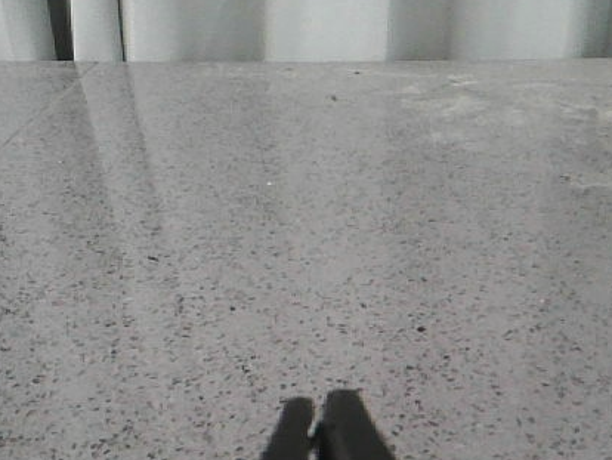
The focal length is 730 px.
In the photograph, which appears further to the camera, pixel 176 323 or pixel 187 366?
pixel 176 323

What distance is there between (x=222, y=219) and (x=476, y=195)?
0.14 m

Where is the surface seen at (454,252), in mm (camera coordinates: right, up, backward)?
(68, -10, -333)

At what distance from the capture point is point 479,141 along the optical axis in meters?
0.47

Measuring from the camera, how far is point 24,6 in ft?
2.08

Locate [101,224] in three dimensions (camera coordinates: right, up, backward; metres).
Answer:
(-0.101, 0.003, -0.364)

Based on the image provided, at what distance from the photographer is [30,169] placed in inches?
16.95

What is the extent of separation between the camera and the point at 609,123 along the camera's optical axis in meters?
0.49

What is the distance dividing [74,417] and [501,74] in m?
0.48

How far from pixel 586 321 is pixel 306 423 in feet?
0.69

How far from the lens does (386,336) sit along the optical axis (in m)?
0.27

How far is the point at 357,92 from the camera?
0.57 metres

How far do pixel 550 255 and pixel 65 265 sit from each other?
0.22 m

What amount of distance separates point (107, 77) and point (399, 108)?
0.816 ft

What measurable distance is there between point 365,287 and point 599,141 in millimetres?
240

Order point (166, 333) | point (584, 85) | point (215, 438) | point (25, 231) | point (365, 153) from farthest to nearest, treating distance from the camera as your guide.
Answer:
1. point (584, 85)
2. point (365, 153)
3. point (25, 231)
4. point (166, 333)
5. point (215, 438)

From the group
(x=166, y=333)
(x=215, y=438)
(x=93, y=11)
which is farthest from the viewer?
(x=93, y=11)

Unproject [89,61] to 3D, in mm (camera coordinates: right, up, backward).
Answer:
(-191, 149, -656)

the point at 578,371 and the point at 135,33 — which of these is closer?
the point at 578,371

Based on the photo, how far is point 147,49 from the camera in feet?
2.12

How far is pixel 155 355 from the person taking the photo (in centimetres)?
26.3

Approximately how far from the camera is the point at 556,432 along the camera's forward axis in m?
0.22

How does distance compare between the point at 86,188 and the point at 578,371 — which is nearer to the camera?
the point at 578,371
